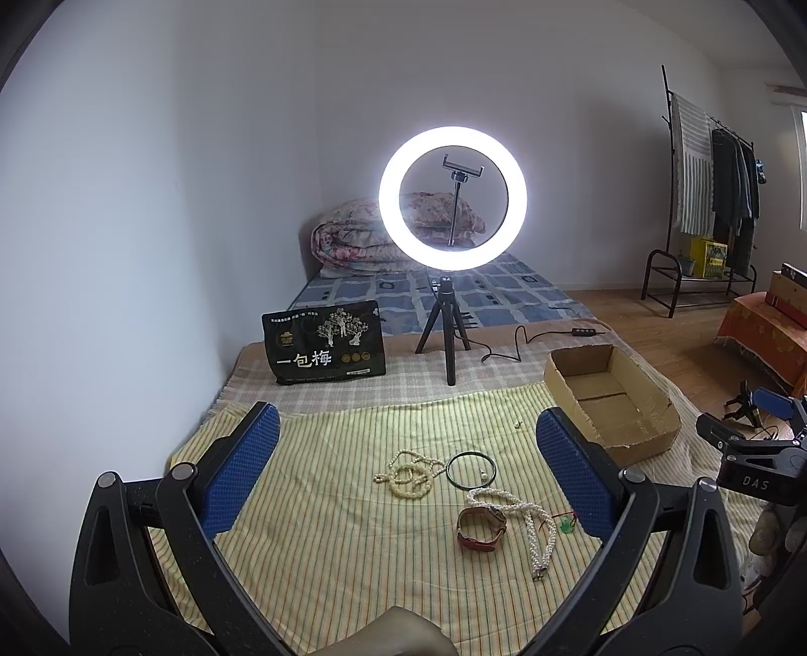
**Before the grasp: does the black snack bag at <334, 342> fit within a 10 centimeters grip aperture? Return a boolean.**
False

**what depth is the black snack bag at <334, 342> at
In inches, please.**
23.4 inches.

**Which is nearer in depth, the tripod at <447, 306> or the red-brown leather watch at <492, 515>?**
The red-brown leather watch.

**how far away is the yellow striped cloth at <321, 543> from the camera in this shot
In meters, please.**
0.291 meters.

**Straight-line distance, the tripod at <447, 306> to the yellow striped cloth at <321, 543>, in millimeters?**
460 millimeters.

